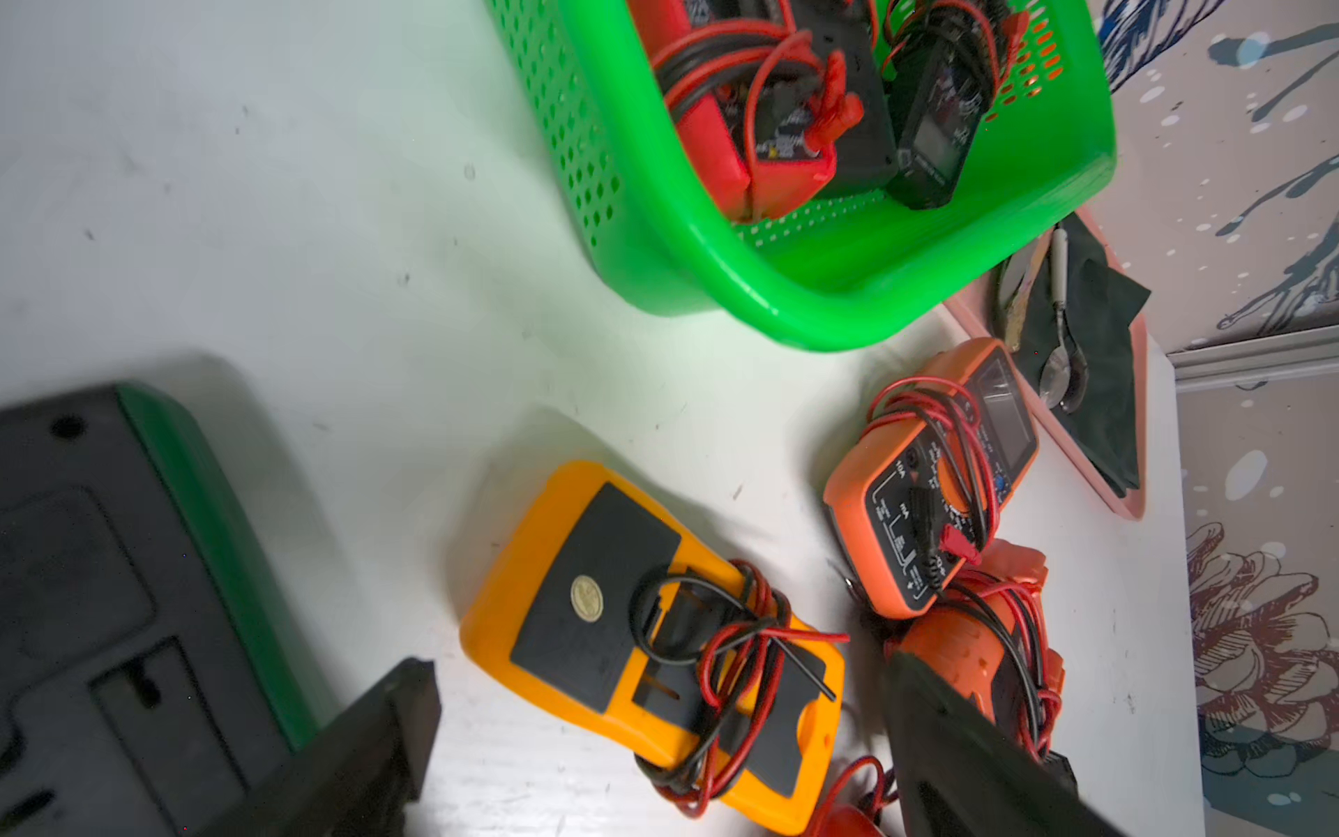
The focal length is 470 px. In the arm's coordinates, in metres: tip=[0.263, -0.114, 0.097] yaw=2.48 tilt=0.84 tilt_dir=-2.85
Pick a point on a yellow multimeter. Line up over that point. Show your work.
Yellow multimeter: at (597, 545)
Going straight down, the gripper lands at: (568, 622)
Gap right in the picture ≈ 0.009 m
Gap up in the picture ≈ 0.020 m
Picture right, in the arm's axes = (cos(yaw), sin(yaw)) = (cos(2.48), sin(2.48)) = (-0.789, 0.614)
Picture up, in the arm's axes = (-sin(yaw), cos(yaw)) = (-0.614, -0.789)
Move = gap right × picture right + gap up × picture up = 0.009 × (-0.789, 0.614) + 0.020 × (-0.614, -0.789) = (-0.019, -0.010) m
Target = tip + move = (0.263, -0.114) + (-0.019, -0.010) = (0.244, -0.124) m
Distance to move = √((-0.019)² + (-0.010)²) = 0.021 m
Lined up to begin with (within 0.02 m)? 0.021 ≥ 0.02, so no
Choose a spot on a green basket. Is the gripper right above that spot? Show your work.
Green basket: at (778, 280)
Going straight down, the gripper lands at: (568, 622)
Gap right in the picture ≈ 0.027 m
Gap up in the picture ≈ 0.082 m
Picture right, in the arm's axes = (cos(yaw), sin(yaw)) = (cos(2.48), sin(2.48)) = (-0.789, 0.614)
Picture up, in the arm's axes = (-sin(yaw), cos(yaw)) = (-0.614, -0.789)
Move = gap right × picture right + gap up × picture up = 0.027 × (-0.789, 0.614) + 0.082 × (-0.614, -0.789) = (-0.072, -0.048) m
Target = tip + move = (0.263, -0.114) + (-0.072, -0.048) = (0.191, -0.162) m
Distance to move = √((-0.072)² + (-0.048)²) = 0.087 m
Lined up (within 0.02 m)? 0.087 ≥ 0.02, so no
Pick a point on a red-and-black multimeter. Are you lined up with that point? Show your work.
Red-and-black multimeter: at (918, 492)
Going straight down, the gripper lands at: (568, 622)
Gap right in the picture ≈ 0.171 m
Gap up in the picture ≈ 0.036 m
Picture right, in the arm's axes = (cos(yaw), sin(yaw)) = (cos(2.48), sin(2.48)) = (-0.789, 0.614)
Picture up, in the arm's axes = (-sin(yaw), cos(yaw)) = (-0.614, -0.789)
Move = gap right × picture right + gap up × picture up = 0.171 × (-0.789, 0.614) + 0.036 × (-0.614, -0.789) = (-0.157, 0.077) m
Target = tip + move = (0.263, -0.114) + (-0.157, 0.077) = (0.106, -0.037) m
Distance to move = √((-0.157)² + 0.077²) = 0.175 m
Lined up (within 0.02 m)? 0.175 ≥ 0.02, so no
